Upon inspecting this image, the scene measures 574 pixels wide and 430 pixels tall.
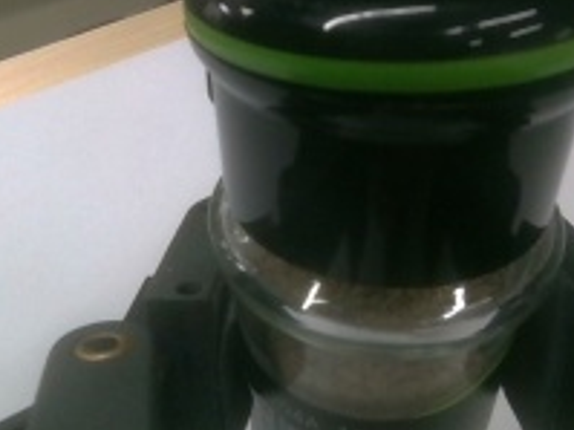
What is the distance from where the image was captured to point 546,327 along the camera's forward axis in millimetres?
72

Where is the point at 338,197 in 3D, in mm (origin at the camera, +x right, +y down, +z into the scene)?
(4, -2, 54)

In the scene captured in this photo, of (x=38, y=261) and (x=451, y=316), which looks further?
(x=38, y=261)

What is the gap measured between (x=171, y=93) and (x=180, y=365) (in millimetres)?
225

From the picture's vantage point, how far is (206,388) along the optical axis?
7.2cm

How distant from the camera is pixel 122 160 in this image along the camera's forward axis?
0.241m

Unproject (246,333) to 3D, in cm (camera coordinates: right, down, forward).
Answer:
(-0.5, 1.4, 7.4)

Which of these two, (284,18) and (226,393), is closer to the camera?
(284,18)

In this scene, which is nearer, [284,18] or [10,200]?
[284,18]

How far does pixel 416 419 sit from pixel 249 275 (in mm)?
25

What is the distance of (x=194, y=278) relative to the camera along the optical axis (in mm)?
75

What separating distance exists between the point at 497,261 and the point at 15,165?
0.221 meters

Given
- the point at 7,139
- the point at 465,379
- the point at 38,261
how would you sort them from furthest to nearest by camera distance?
the point at 7,139 > the point at 38,261 > the point at 465,379

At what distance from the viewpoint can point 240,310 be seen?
72 mm

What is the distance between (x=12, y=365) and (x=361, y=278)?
13.7 cm

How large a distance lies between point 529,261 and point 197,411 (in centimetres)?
4.0

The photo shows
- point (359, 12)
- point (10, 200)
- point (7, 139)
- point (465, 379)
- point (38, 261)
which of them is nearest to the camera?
point (359, 12)

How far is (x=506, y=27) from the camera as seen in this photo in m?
0.046

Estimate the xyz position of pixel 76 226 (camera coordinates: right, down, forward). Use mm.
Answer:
(-70, 4, 211)

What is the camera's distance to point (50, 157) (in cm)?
24.5

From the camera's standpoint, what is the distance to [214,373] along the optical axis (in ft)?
0.233

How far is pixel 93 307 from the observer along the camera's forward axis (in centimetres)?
18.1

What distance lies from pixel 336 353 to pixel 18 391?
0.125 metres
